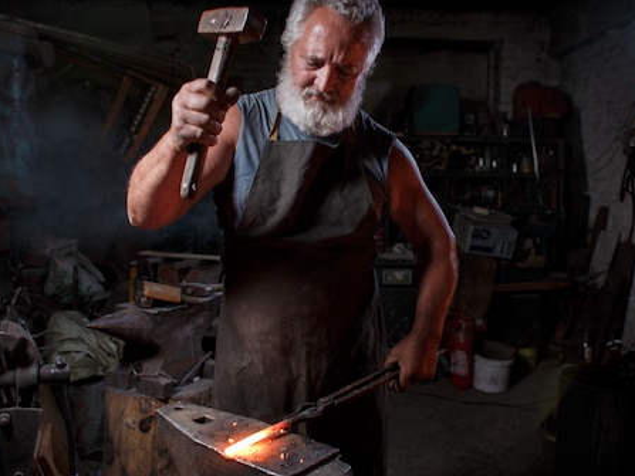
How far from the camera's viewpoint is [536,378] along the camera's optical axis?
632 cm

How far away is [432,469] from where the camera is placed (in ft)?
14.5

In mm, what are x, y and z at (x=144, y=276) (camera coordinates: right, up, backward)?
(-1786, -396, -5809)

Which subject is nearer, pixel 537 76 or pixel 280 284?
pixel 280 284

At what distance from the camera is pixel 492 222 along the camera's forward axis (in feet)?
22.0

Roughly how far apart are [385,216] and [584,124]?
123 inches

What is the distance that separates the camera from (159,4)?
7954 mm

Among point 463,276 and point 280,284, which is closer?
point 280,284

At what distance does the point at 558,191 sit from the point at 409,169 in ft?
19.5

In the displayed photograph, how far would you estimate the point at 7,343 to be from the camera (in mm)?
3163

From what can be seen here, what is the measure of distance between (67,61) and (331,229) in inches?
247

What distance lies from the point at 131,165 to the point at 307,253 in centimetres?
608

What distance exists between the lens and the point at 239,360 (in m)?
1.96

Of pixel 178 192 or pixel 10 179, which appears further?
pixel 10 179

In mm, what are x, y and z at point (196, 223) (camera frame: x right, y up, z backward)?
(-1549, 184, -7214)

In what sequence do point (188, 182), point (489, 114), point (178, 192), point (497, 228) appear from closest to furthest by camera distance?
point (188, 182) < point (178, 192) < point (497, 228) < point (489, 114)

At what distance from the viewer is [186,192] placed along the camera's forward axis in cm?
142

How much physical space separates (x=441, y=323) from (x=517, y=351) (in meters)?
4.95

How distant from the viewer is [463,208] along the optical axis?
7170mm

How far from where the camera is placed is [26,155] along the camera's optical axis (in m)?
5.80

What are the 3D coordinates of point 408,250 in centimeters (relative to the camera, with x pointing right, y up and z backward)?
(114, -16, -689)

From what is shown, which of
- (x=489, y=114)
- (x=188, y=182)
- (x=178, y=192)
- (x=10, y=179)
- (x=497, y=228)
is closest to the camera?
(x=188, y=182)

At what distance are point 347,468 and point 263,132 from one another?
1.15 meters
